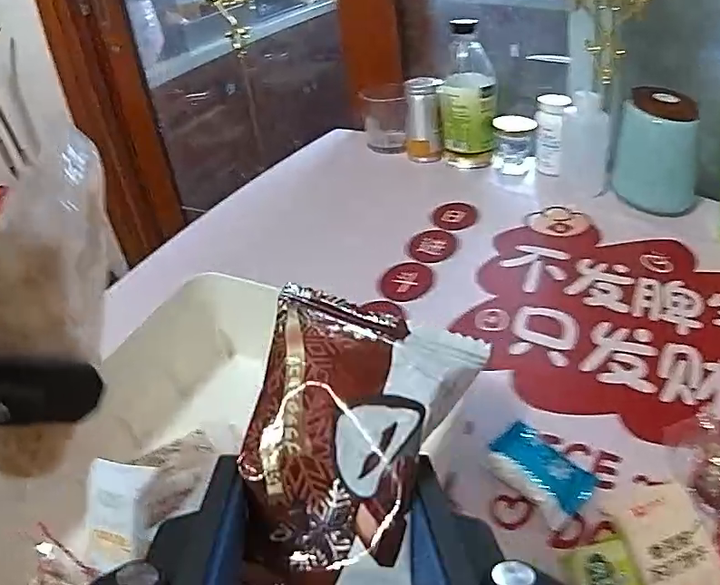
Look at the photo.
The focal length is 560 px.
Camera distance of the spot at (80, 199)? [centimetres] ~14.6 centimetres
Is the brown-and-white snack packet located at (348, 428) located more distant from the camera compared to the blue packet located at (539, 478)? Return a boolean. false
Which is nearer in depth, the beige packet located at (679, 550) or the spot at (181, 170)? the beige packet located at (679, 550)
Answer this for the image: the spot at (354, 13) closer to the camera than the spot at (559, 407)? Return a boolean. false
